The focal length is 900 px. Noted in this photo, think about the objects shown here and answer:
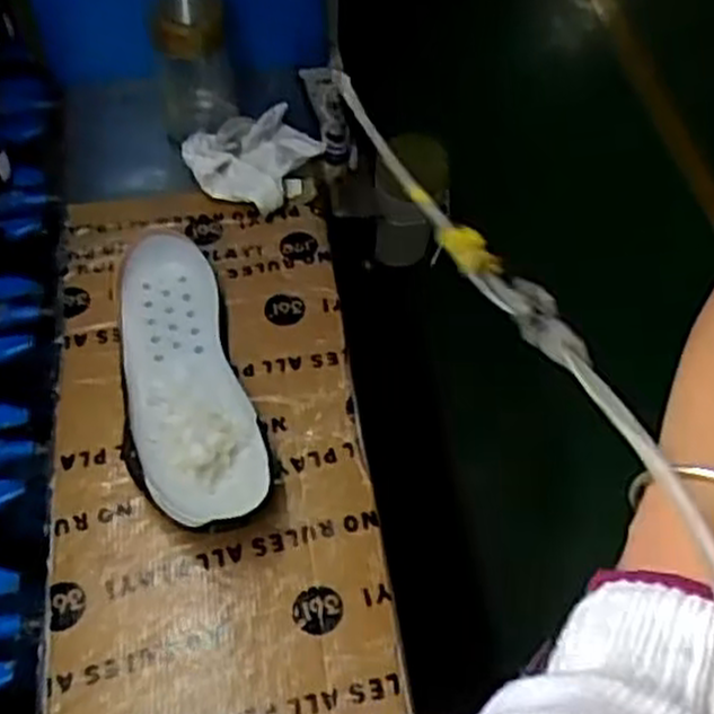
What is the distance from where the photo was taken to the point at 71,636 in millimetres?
590

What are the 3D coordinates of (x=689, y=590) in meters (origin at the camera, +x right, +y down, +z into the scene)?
(0.098, 0.069, 0.273)

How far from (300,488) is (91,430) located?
16.4 centimetres

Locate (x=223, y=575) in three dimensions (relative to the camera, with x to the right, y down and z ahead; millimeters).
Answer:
(-92, 151, 618)

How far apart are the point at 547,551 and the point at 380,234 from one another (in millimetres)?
837

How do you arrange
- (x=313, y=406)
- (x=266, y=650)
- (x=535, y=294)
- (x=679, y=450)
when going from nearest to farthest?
(x=679, y=450) < (x=535, y=294) < (x=266, y=650) < (x=313, y=406)

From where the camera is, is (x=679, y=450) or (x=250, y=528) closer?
(x=679, y=450)

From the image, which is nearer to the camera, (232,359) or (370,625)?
(370,625)

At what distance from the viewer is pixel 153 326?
0.694 m

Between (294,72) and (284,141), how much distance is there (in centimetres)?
10.4

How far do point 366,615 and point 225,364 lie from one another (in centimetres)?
21.3

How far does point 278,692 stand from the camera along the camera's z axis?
1.896 ft

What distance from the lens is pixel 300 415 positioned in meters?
0.687

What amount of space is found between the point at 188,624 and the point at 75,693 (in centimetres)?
8.2

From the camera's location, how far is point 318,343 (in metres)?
0.721

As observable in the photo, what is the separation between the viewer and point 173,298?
70.7 centimetres

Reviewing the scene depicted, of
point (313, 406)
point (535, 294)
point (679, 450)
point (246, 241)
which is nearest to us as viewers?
point (679, 450)

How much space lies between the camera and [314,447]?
26.51 inches

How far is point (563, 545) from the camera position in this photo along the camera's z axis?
154.1cm

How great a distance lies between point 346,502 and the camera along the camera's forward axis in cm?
65.2

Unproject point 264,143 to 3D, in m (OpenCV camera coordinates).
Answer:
(-0.083, -0.191, 0.796)

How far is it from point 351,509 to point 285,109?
382mm
